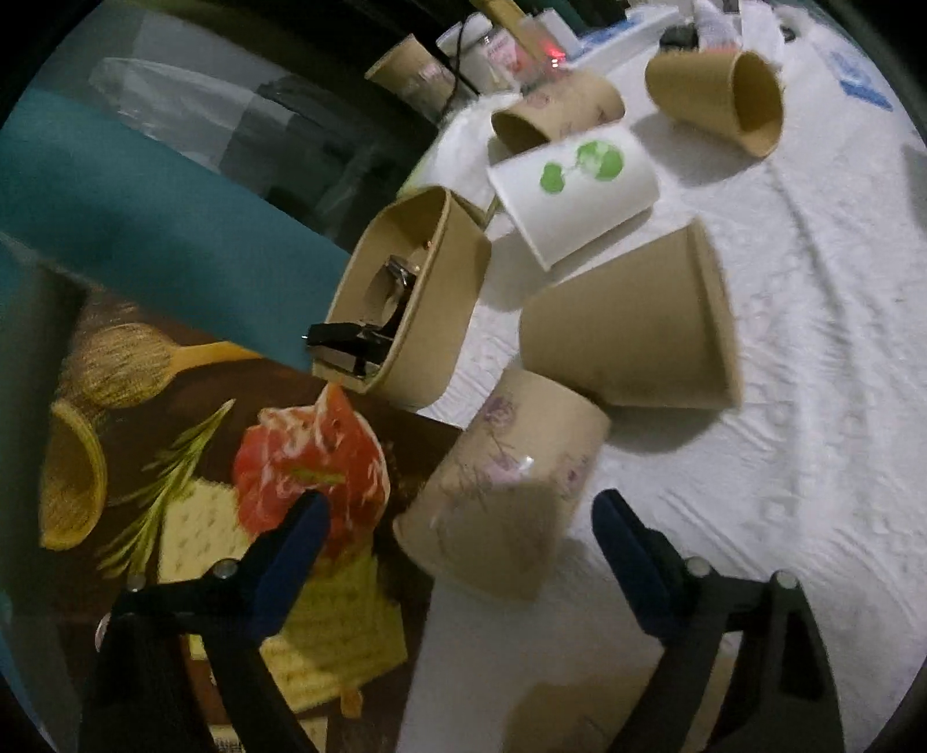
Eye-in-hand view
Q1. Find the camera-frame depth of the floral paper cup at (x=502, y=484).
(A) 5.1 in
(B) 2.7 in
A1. (A) 5.1 in

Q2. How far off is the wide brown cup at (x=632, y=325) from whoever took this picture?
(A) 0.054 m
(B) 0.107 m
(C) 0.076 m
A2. (B) 0.107 m

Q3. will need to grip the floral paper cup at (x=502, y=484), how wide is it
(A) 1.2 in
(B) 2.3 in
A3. (B) 2.3 in

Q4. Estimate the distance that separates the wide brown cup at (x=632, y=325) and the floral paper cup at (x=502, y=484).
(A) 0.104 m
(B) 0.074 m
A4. (B) 0.074 m

